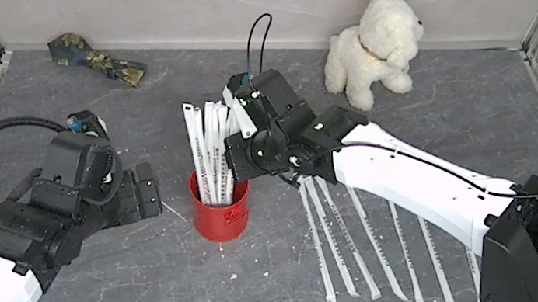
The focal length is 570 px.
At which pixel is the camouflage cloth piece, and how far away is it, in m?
(71, 48), 1.179 m
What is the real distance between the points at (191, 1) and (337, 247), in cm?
57.0
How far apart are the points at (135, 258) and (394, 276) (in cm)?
41.9
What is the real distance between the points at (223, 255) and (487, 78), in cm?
67.3
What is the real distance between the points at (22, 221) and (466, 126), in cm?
86.9
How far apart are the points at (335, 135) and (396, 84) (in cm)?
55.6
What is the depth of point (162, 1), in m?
1.18
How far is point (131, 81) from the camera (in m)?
1.15
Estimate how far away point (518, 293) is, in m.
0.49
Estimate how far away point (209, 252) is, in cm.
93.8
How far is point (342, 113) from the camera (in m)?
0.66
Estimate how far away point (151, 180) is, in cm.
70.6
